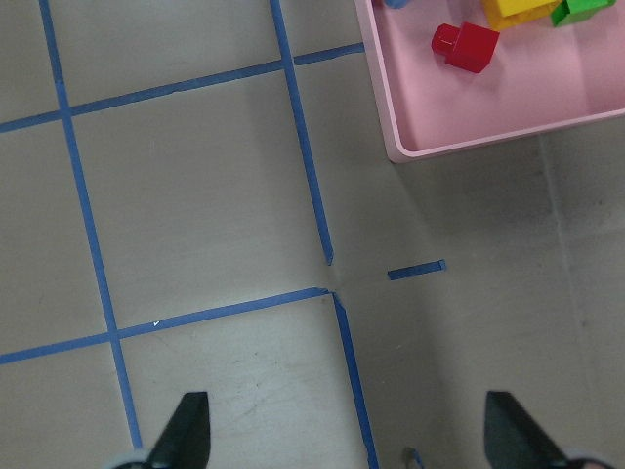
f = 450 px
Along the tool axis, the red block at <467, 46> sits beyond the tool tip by 12.0 in.
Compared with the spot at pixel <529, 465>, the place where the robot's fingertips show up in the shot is higher.
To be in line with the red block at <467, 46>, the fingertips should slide 5.2 in right.
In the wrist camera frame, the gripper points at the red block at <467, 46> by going up.
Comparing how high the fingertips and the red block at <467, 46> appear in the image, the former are lower.
